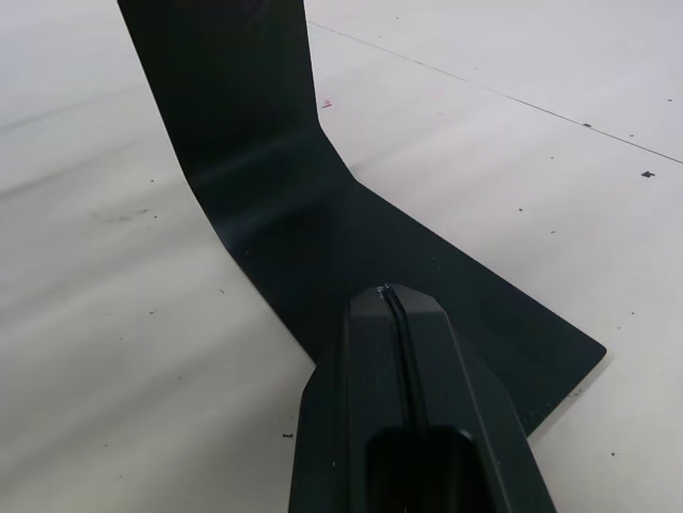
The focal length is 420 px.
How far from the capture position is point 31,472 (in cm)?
8.8

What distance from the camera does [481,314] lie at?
10.8 centimetres

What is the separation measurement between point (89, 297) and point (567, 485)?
5.07 inches

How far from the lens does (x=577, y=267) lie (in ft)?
0.38

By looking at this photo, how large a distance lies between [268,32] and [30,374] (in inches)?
4.22

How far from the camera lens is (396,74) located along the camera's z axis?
0.21 m

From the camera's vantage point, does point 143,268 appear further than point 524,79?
No

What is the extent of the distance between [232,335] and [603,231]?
4.44 inches

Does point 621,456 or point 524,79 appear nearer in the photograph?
point 621,456

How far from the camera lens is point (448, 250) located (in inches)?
4.93

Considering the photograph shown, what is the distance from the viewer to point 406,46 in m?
0.24

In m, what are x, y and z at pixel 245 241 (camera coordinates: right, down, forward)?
(-0.030, -0.005, 0.130)

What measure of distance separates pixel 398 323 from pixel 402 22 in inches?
9.92

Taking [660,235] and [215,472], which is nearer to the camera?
[215,472]

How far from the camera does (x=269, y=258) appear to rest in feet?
0.41

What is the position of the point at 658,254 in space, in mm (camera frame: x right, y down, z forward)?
(90, 0, 118)

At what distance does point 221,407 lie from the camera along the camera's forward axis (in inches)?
3.78

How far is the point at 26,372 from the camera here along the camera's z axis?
106 millimetres

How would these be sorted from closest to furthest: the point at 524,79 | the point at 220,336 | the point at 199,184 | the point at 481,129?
1. the point at 220,336
2. the point at 199,184
3. the point at 481,129
4. the point at 524,79

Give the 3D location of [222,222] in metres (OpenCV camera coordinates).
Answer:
(-0.038, -0.011, 0.134)

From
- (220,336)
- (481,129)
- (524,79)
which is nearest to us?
(220,336)

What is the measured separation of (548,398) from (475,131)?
113 mm
